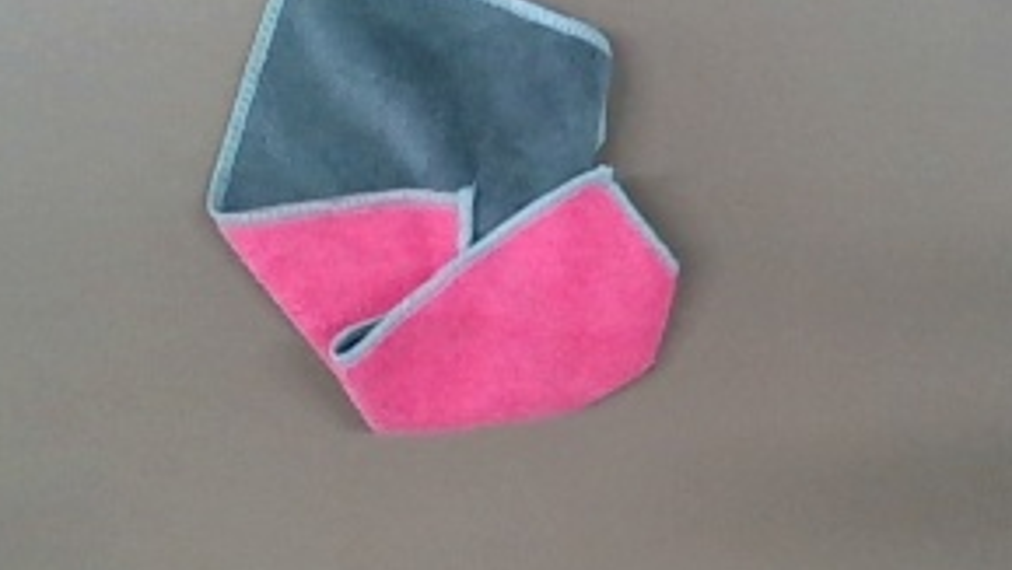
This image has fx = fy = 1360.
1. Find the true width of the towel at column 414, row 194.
Something like 18.8 cm.
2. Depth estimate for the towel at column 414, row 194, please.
54.2 cm.
